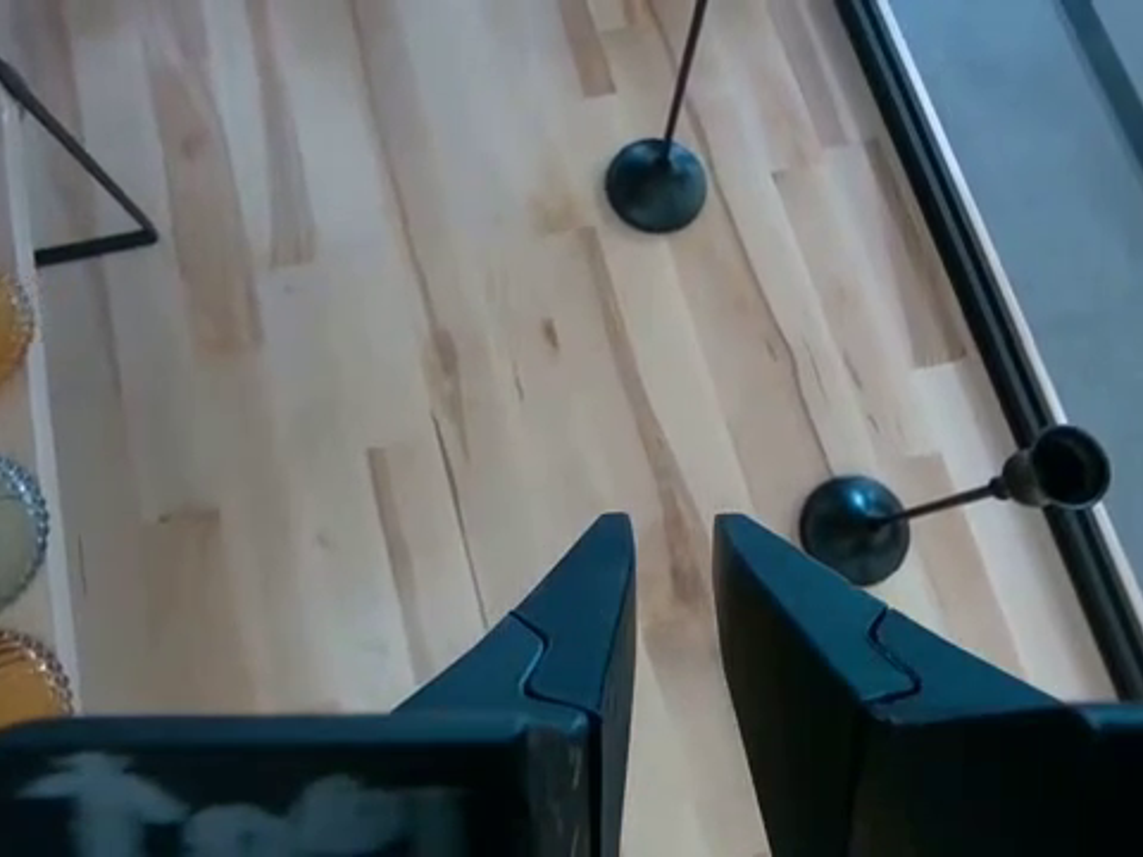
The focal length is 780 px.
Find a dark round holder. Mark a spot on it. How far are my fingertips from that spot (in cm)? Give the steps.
Where the fingertips would meet: pixel (692, 559), depth ≈ 10.9 cm
Dark round holder: pixel (658, 179), depth ≈ 51.2 cm
Ahead = object depth - fingertip depth = 51.2 - 10.9 = 40.3 cm
Right of the fingertips ≈ 1.7 cm
Down from the fingertips ≈ -18.2 cm
Distance = √(ahead² + right² + down²) = √(40.3² + 1.7² + (-18.2)²) = 44.3 cm
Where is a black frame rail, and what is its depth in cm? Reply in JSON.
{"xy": [60, 253], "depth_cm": 47.7}
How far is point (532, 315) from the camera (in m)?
0.499
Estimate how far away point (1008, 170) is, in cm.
155.8
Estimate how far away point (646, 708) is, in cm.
44.5
